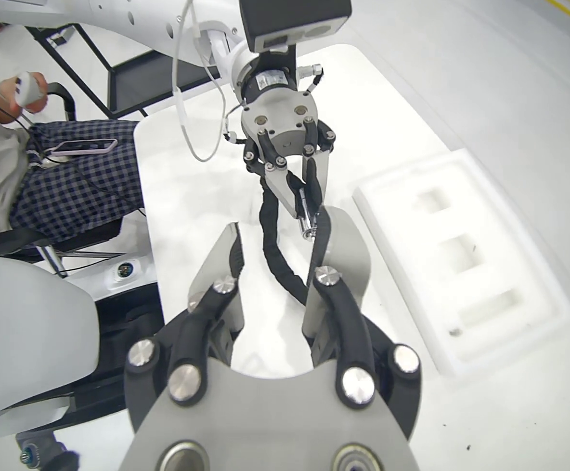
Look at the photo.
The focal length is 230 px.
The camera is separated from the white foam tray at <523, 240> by thirty-three centimetres.
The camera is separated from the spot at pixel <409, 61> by one hundred thirty-eight centimetres.
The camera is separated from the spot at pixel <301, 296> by thirty-six centimetres.
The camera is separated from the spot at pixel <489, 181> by thirty-six centimetres.
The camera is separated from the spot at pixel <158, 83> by eighty-eight centimetres.
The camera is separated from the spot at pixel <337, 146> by forty-six centimetres.
